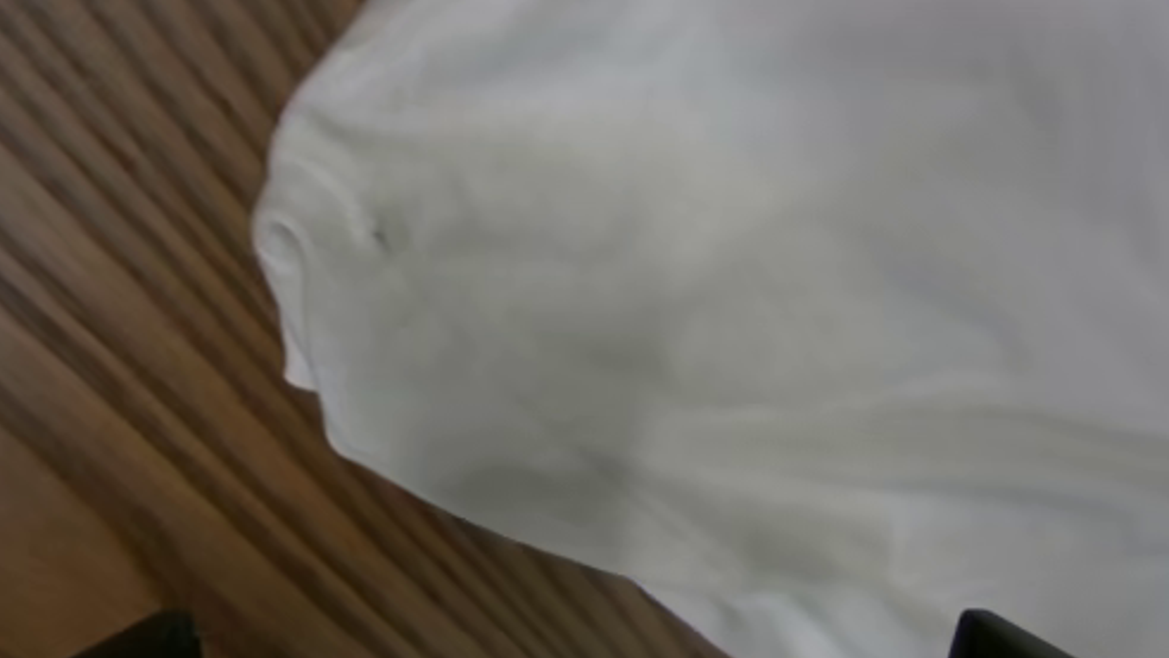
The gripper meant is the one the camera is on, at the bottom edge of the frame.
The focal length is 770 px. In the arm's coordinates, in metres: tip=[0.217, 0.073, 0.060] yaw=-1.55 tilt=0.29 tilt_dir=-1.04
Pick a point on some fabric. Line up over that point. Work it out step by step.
Fabric: at (799, 252)
Where the gripper would land: (488, 429)
Gap right in the image: about 0.070 m
Gap up in the image: about 0.037 m
Image right, in the arm's axes = (cos(yaw), sin(yaw)) = (cos(-1.55), sin(-1.55)) = (0.021, -1.000)
Image up, in the arm's axes = (-sin(yaw), cos(yaw)) = (1.000, 0.021)
Move = gap right * image right + gap up * image up = 0.070 * (0.021, -1.000) + 0.037 * (1.000, 0.021) = (0.038, -0.069) m
Target = tip + move = (0.217, 0.073) + (0.038, -0.069) = (0.255, 0.004) m
Distance to move = sqrt(0.038^2 + (-0.069)^2) = 0.079 m
Lined up to begin with (within 0.02 m)? 0.079 >= 0.02, so no
